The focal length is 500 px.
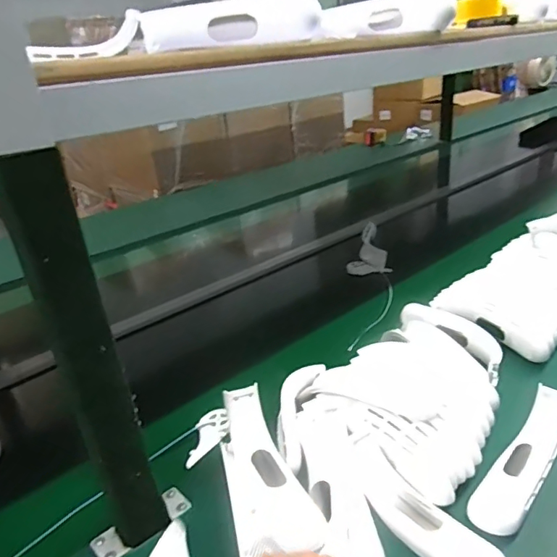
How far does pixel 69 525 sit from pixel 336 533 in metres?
0.307

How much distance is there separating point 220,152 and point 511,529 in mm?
1944

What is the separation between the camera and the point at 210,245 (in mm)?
2363

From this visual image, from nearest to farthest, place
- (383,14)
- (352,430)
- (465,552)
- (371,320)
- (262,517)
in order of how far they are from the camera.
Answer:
(465,552) → (262,517) → (352,430) → (383,14) → (371,320)

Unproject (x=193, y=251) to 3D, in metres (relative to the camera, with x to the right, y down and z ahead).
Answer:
(-0.384, -0.120, 2.283)

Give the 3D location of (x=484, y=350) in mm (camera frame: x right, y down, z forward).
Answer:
(301, 105, 713)

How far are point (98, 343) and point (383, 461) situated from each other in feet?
1.038

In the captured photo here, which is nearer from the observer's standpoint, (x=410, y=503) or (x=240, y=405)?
(x=410, y=503)

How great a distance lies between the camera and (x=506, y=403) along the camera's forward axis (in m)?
0.633

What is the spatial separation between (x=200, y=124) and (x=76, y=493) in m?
1.713

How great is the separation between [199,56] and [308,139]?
2157 millimetres

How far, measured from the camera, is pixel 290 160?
246.4 cm

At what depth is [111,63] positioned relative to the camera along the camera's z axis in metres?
0.416

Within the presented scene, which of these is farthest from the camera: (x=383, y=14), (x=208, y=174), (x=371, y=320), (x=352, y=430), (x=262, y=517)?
(x=208, y=174)

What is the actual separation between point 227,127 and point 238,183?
0.890 feet

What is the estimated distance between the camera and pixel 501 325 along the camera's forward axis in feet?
2.539

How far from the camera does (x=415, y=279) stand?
3.393 feet

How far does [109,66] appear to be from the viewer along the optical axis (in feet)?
1.370

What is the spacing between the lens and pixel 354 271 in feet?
3.585

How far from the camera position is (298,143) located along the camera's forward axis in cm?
252.0

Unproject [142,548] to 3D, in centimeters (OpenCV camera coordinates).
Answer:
(-13.9, 27.7, 51.0)

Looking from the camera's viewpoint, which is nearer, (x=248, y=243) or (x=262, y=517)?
(x=262, y=517)

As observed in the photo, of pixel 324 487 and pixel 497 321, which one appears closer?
pixel 324 487
